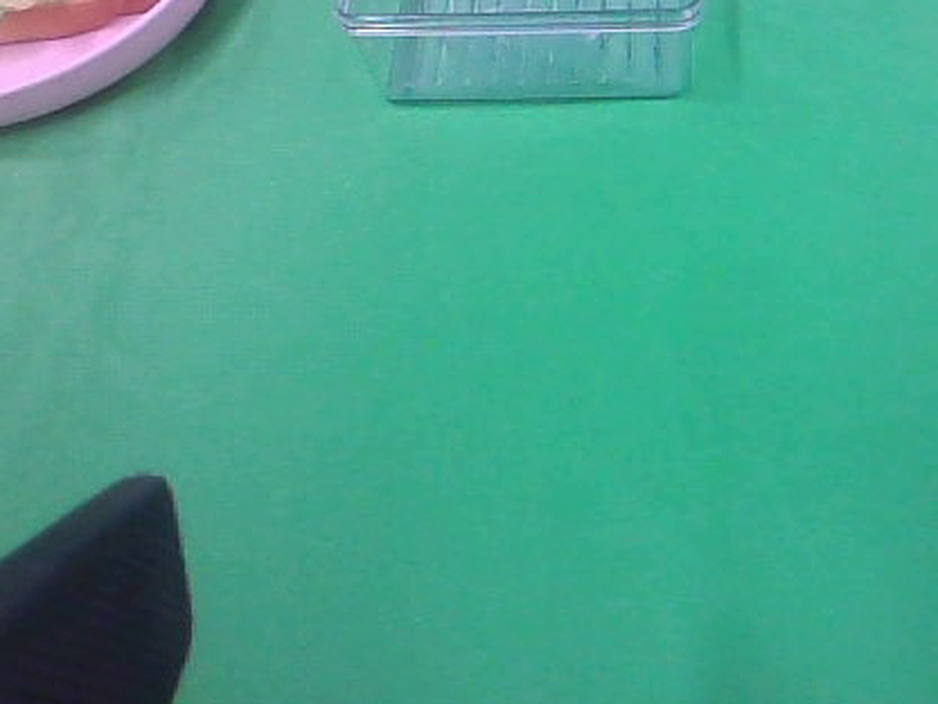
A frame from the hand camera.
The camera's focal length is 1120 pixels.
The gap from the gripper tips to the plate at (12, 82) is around 16.4 in.
